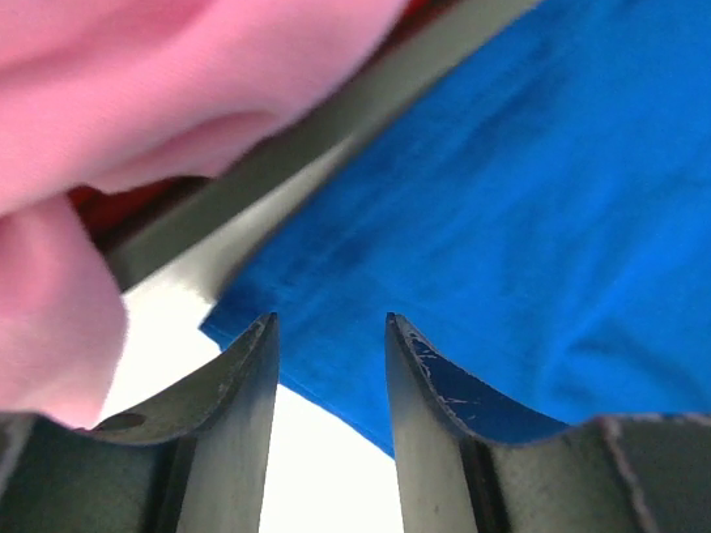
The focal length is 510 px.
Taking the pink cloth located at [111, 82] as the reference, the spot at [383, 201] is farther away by 9.9cm.
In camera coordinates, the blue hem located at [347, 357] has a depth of 17.9cm.
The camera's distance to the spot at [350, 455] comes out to 19.6cm.
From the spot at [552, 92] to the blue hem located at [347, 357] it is 11.0cm.
